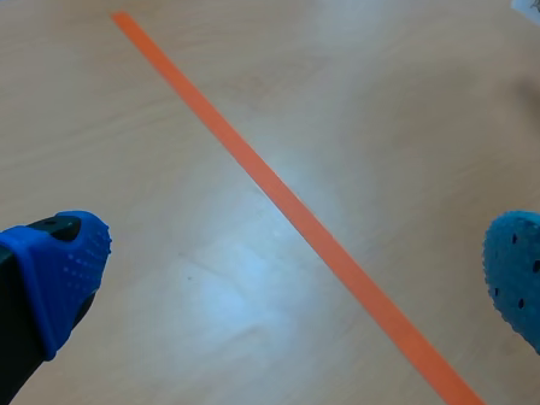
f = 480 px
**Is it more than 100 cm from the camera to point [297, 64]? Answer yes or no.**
No

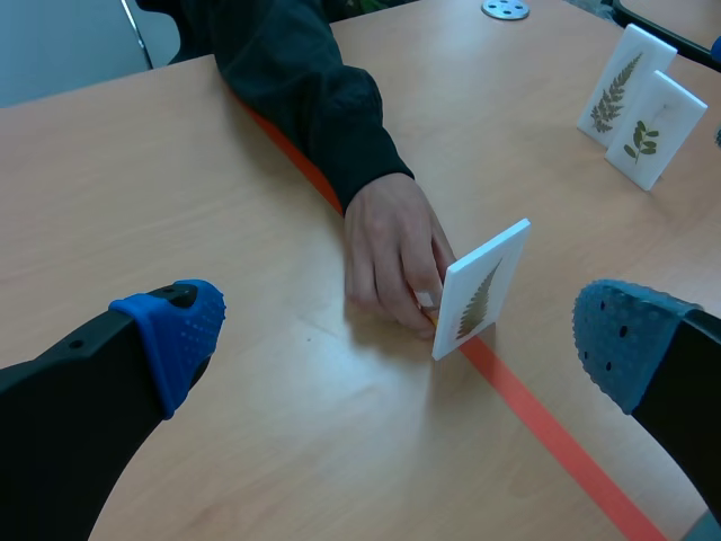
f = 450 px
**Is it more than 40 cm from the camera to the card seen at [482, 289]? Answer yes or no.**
No

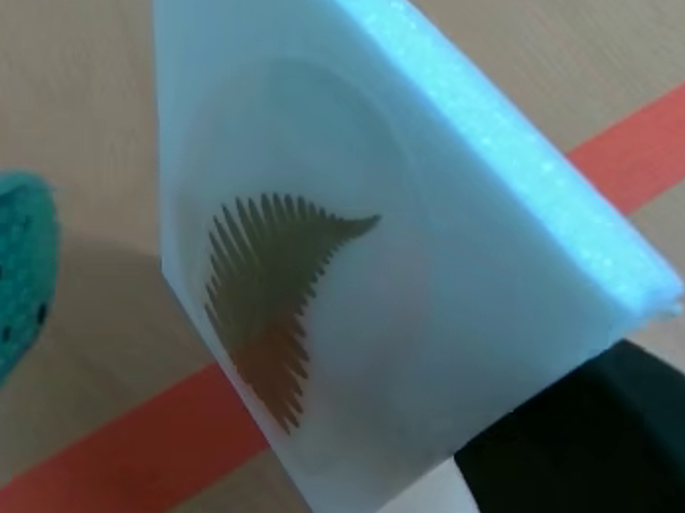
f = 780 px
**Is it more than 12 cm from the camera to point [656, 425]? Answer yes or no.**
No

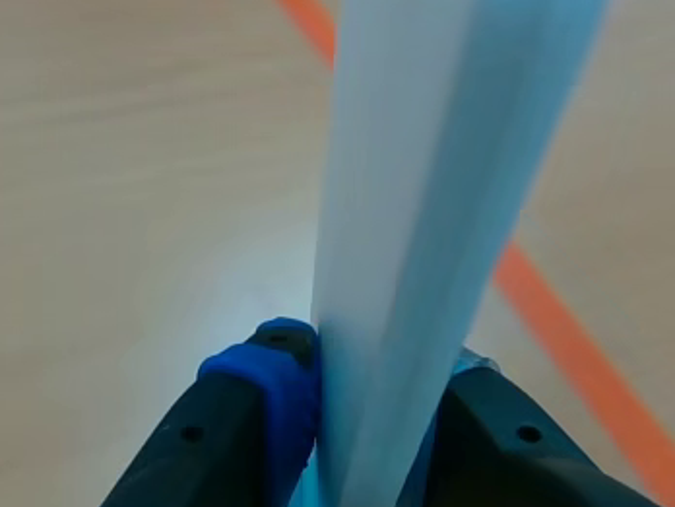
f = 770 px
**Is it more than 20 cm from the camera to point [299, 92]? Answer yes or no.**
Yes

